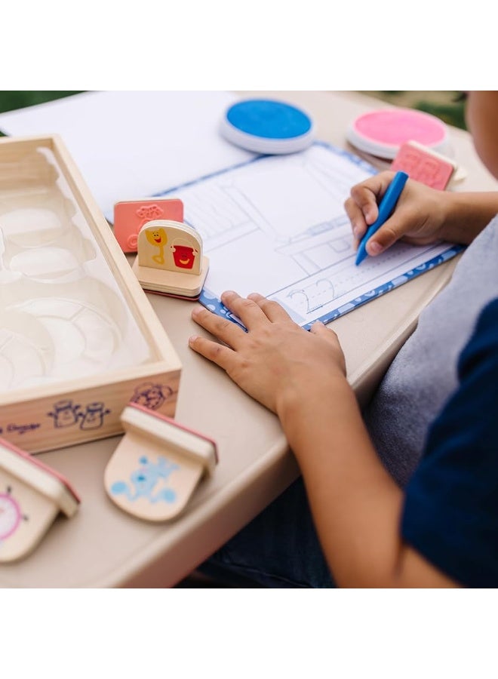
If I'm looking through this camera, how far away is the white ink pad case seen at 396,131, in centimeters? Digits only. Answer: 83.6
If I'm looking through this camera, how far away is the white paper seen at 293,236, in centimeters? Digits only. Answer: 69.8
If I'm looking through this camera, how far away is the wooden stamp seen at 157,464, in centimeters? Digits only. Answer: 52.0
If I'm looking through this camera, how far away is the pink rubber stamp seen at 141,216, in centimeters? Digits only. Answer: 64.6
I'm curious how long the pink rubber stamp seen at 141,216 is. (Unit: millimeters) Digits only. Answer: 48
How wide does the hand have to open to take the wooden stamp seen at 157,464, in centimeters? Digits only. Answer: 5.4
